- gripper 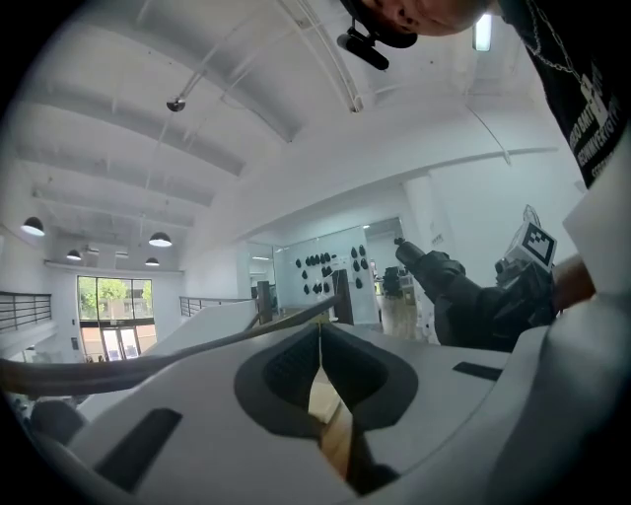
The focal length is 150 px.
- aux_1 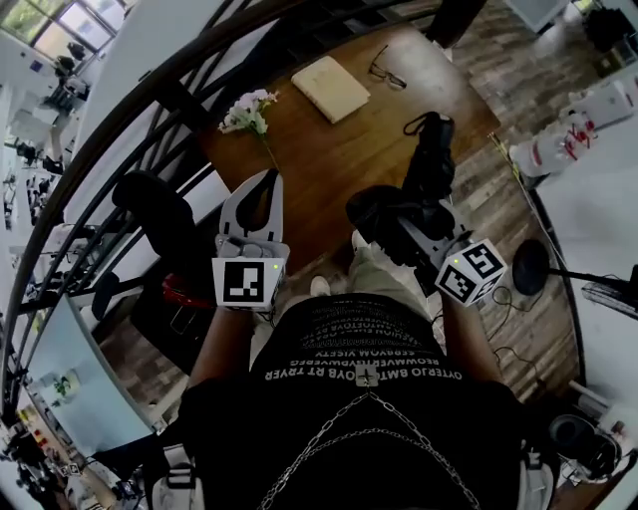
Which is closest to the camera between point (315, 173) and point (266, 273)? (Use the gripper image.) Point (315, 173)
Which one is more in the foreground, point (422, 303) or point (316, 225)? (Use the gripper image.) Point (422, 303)
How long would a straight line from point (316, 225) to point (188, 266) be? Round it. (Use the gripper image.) 4.5 metres
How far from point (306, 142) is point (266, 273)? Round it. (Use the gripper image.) 3.5 metres
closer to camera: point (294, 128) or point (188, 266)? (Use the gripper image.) Point (294, 128)
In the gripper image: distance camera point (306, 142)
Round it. 2.0 metres
